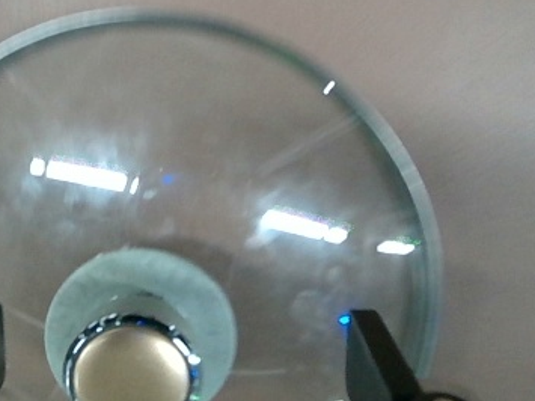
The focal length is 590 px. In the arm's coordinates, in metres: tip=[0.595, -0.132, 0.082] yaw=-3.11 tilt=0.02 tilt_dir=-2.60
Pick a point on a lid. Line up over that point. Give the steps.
Lid: at (175, 202)
Going straight down, the gripper lands at: (180, 299)
Gap right in the picture ≈ -0.003 m
Gap up in the picture ≈ 0.022 m
Picture right, in the arm's axes = (cos(yaw), sin(yaw)) = (cos(-3.11), sin(-3.11)) = (-1.000, -0.032)
Picture up, in the arm's axes = (-sin(yaw), cos(yaw)) = (0.032, -1.000)
Move = gap right × picture right + gap up × picture up = -0.003 × (-1.000, -0.032) + 0.022 × (0.032, -1.000) = (0.004, -0.022) m
Goal = tip + move = (0.595, -0.132) + (0.004, -0.022) = (0.599, -0.154) m
Length of the move = √(0.004² + (-0.022)²) = 0.022 m
Lined up before moving (within 0.02 m)? 0.022 ≥ 0.02, so no
